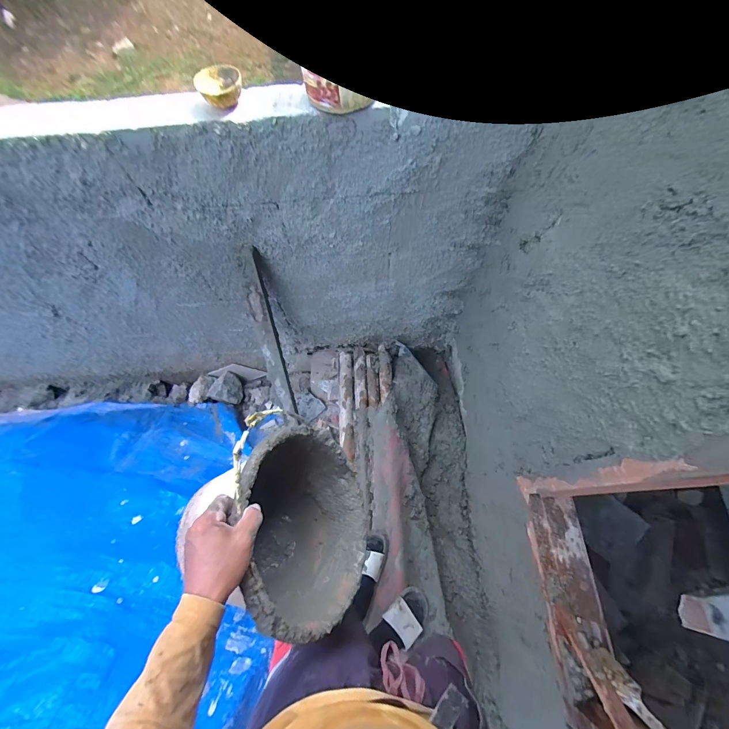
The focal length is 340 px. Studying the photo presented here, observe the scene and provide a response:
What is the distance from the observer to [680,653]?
3.832 feet

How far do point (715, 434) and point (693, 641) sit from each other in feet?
4.603

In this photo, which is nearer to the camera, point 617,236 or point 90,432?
point 617,236

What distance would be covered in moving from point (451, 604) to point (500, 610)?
171mm

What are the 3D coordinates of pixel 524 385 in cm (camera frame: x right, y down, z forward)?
(38.5, 5.1, 81.3)

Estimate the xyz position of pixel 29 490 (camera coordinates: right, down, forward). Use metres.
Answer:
(-1.124, 0.424, 1.133)

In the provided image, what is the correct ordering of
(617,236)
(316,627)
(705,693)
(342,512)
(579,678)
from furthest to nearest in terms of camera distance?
(705,693) → (579,678) → (342,512) → (617,236) → (316,627)

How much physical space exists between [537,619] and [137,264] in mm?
1440

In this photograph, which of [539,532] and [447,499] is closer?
[539,532]

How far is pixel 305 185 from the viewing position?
0.797m

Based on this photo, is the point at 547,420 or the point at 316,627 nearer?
the point at 316,627

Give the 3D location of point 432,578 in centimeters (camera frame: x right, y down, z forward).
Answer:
(23.2, 72.8, 114.8)

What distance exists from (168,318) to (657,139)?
1397mm

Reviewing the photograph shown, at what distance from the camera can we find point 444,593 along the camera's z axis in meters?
1.175

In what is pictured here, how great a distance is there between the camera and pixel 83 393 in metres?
1.745

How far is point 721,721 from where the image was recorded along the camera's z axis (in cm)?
107.4

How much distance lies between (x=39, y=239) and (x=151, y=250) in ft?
0.856

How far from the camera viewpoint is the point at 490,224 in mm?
926

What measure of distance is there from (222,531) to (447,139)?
813 millimetres

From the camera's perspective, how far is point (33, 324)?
49.79 inches

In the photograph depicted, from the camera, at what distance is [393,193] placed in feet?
2.712

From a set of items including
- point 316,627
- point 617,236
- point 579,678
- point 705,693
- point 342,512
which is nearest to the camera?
point 316,627

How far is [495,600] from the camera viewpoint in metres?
1.100
